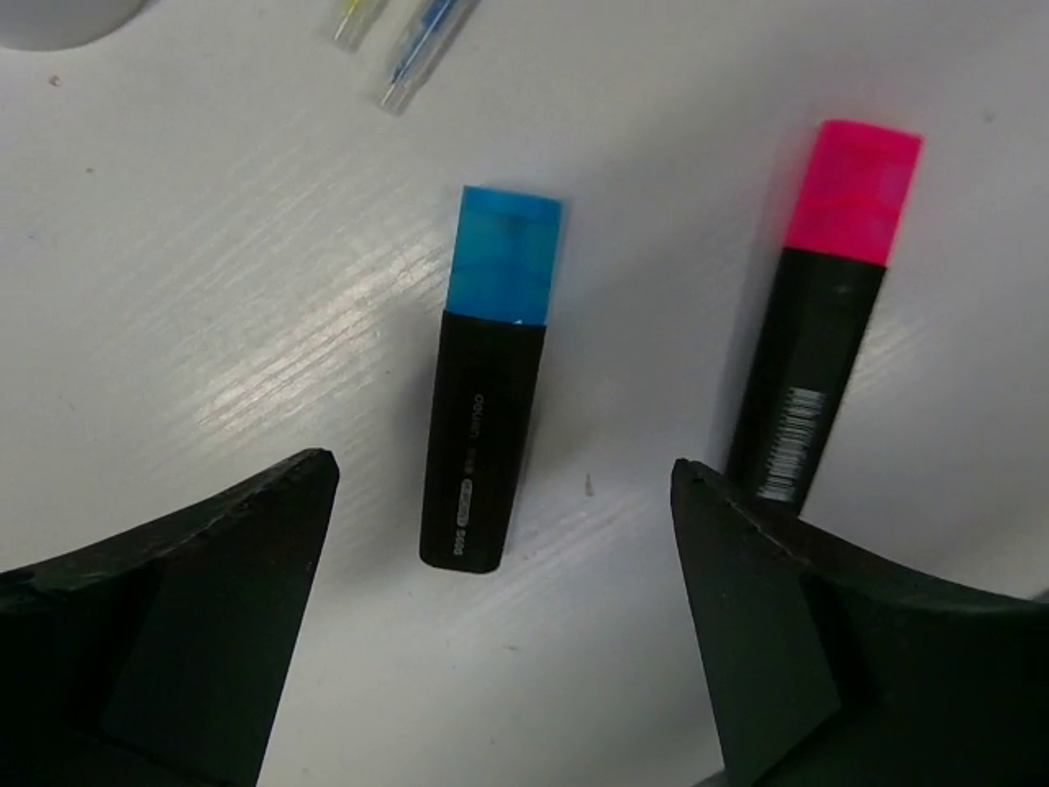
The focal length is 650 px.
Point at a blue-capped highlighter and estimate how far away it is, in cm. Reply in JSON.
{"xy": [489, 386], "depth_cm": 16.9}
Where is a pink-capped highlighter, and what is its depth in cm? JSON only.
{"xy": [828, 312], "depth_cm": 16.5}
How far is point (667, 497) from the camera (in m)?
0.190
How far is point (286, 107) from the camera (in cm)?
16.8
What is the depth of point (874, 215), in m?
0.160
